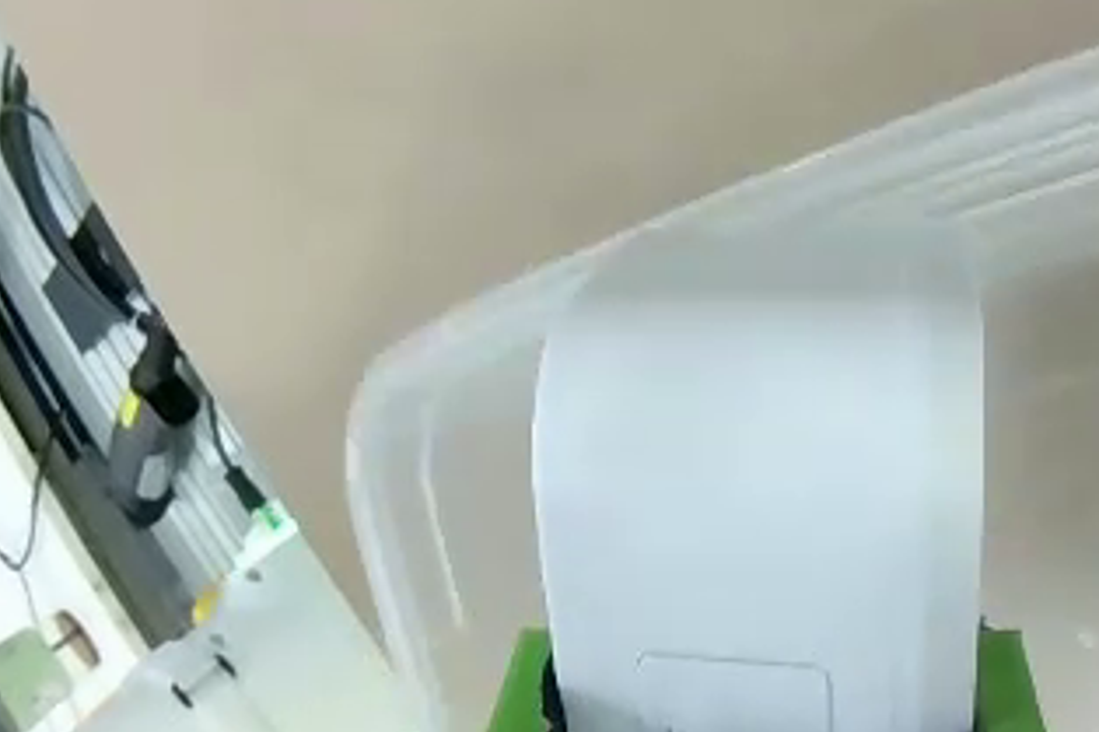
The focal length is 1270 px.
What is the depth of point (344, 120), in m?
0.364
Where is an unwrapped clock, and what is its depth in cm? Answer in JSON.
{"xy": [750, 632], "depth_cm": 12.3}
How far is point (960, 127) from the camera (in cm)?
25.2
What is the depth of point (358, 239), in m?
0.385
